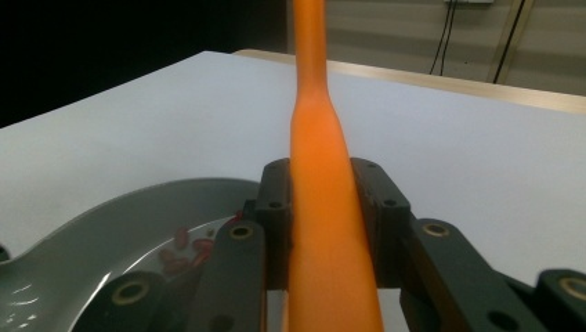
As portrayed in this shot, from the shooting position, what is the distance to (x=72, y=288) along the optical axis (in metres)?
0.170

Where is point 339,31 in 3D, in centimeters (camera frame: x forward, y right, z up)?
(146.1, 22.8, 65.4)

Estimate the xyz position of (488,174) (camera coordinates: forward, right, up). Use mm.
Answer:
(231, 152, -7)

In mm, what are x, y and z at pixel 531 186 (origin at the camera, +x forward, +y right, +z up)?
(219, 175, -15)

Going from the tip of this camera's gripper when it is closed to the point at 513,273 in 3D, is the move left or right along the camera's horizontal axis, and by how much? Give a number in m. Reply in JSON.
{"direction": "right", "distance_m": 0.113}

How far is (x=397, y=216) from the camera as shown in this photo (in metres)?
0.076

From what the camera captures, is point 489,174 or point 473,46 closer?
point 489,174

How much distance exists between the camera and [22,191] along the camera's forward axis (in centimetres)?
25.5

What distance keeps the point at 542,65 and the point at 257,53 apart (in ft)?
3.837

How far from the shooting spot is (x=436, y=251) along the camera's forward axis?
0.063m

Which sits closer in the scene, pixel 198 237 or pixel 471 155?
pixel 198 237

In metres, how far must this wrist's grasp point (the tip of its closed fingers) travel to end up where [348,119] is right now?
0.217

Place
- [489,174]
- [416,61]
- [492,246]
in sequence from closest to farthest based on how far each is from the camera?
[492,246]
[489,174]
[416,61]

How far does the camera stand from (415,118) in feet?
1.010

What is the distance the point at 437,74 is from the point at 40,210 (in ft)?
4.776

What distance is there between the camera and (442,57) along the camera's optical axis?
128.9cm

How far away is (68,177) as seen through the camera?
10.54 inches

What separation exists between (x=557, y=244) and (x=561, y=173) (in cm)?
7.9

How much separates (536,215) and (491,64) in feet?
4.240

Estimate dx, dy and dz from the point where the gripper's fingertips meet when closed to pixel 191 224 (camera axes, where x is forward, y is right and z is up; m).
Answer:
(0.096, -0.079, -0.035)

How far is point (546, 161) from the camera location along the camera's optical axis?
24.0 cm

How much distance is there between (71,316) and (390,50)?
4.867 ft

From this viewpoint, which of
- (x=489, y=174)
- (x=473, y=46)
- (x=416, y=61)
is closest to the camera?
(x=489, y=174)

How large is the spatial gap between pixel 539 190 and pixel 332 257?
0.218 m

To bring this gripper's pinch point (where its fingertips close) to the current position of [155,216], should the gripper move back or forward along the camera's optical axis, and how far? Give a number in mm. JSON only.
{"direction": "forward", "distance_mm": 88}

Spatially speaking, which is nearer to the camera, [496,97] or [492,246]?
[492,246]

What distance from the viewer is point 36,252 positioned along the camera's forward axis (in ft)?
0.530
